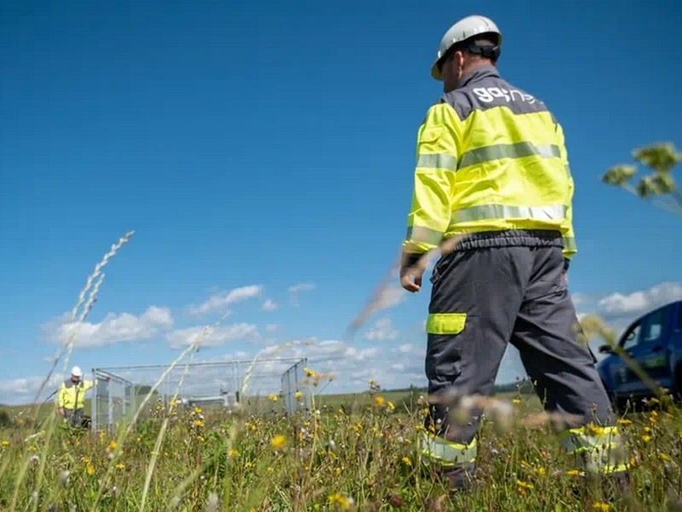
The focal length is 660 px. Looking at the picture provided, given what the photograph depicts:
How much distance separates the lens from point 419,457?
2.04 m

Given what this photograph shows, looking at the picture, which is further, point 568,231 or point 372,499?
point 568,231

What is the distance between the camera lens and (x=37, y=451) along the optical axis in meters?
3.04

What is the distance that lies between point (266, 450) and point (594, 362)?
157cm

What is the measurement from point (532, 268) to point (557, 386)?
545 mm

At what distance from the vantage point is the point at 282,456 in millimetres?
2793

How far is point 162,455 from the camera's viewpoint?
3639 millimetres

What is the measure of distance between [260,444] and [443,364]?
98 cm

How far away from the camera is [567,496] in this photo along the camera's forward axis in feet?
7.70

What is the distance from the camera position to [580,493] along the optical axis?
2.30 meters

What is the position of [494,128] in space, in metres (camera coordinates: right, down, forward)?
(0.73, -0.60, 3.11)

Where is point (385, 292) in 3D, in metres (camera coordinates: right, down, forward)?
(0.09, 0.07, 1.26)

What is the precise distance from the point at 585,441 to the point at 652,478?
790 millimetres

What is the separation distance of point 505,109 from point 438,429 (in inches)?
60.3

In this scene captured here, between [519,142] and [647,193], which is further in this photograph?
[519,142]

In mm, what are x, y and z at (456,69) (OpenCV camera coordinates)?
(610, -984, 3480)

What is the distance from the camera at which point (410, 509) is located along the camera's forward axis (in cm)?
251

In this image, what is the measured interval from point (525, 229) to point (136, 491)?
79.3 inches

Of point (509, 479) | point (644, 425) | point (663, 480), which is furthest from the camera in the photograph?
point (644, 425)

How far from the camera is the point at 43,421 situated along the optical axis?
1.89 m

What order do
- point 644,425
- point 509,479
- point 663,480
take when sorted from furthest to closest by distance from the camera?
point 644,425 > point 509,479 > point 663,480

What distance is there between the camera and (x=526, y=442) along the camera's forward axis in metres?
3.40

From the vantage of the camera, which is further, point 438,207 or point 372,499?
point 438,207
